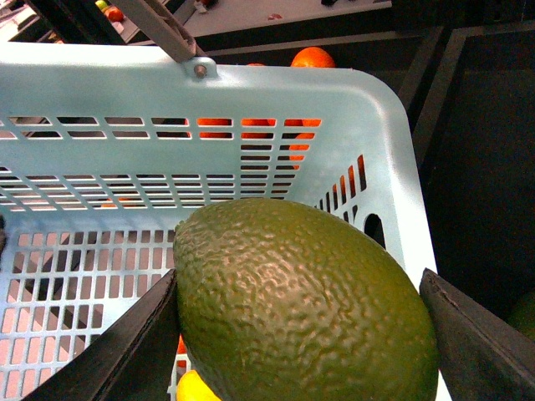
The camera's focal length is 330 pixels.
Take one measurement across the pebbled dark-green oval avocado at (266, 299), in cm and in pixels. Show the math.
Physical size ≈ 6.1 cm
Edge pixels: (177, 299), (421, 299)
Size in pixels = 421 − 177 = 244 px
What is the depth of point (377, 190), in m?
0.19
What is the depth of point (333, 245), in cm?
7.8
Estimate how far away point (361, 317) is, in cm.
6.9
